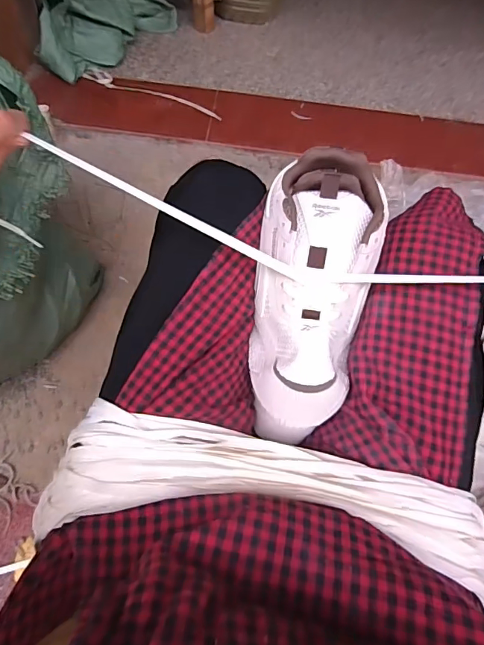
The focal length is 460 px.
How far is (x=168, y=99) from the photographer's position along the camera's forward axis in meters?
1.052

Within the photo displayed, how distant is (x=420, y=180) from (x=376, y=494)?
77.9 centimetres

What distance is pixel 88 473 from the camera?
36.5 centimetres

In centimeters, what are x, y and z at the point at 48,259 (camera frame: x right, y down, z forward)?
(-31.2, -10.3, 72.5)

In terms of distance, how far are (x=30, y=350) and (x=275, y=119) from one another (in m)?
0.736

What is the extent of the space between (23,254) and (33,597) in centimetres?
43.9

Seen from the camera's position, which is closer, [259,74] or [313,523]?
[313,523]

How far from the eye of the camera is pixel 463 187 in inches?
38.97

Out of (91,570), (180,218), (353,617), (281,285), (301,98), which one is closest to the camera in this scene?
(353,617)

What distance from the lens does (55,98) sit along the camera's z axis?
3.334ft

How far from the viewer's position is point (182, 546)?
0.938ft

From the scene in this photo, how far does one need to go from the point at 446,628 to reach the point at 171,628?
15.4 cm

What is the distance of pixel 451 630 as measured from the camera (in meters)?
0.272

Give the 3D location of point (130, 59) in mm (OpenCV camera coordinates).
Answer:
(-291, -686, 1112)

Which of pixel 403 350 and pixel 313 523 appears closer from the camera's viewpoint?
pixel 313 523

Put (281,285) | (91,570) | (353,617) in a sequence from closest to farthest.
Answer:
(353,617)
(91,570)
(281,285)

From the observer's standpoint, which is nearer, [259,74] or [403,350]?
[403,350]

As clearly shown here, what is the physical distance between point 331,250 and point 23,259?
44.3 centimetres

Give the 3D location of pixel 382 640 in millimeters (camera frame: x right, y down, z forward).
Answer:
(76, 170, 272)

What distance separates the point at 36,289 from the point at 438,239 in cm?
58.3

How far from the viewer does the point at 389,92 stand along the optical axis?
44.49 inches

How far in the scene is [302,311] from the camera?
392mm

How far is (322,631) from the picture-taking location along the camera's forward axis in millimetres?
272
